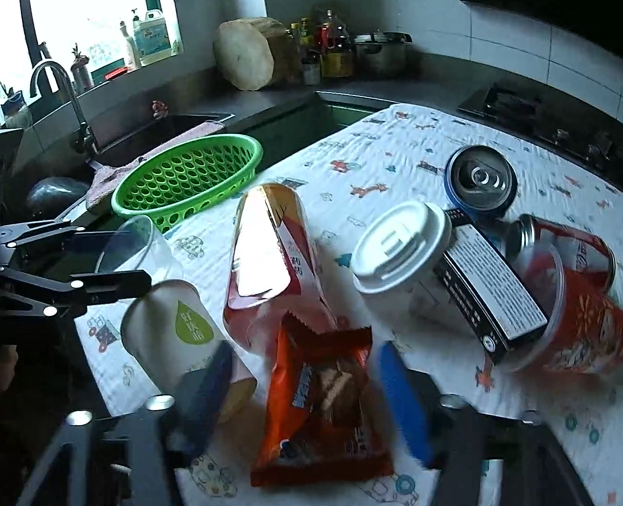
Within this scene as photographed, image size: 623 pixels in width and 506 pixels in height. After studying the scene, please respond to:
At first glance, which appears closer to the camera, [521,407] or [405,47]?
[521,407]

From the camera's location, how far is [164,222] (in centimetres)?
37.7

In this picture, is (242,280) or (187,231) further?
(187,231)

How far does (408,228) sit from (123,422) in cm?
19.8

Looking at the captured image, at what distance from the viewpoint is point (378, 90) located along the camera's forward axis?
0.827 m

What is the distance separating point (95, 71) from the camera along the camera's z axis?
2.419 feet

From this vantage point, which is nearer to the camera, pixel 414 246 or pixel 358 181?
pixel 414 246

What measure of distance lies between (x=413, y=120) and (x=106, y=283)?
0.605m

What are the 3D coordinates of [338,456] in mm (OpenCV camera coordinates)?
(16, 110, 131)

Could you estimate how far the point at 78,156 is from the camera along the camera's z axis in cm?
73.6

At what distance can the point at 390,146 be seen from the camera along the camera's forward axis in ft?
1.467

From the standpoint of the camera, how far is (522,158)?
41.3 cm

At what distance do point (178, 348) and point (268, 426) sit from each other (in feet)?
0.220

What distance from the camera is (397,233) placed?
0.689 feet

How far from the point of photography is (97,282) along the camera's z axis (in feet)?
0.442

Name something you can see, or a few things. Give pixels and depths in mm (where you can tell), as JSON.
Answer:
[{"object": "orange snack wrapper", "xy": [320, 405], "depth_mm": 139}, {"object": "lidded white cup", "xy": [400, 252], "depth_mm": 188}, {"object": "red printed cup", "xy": [586, 334]}, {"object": "black box", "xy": [491, 290], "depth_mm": 149}, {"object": "blue can", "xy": [481, 181], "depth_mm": 200}, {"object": "tea bottle", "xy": [267, 252], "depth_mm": 187}]

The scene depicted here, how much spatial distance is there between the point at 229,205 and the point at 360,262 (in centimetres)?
20.5

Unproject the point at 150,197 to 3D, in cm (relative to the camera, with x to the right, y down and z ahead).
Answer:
(-32.0, -11.5, 51.7)
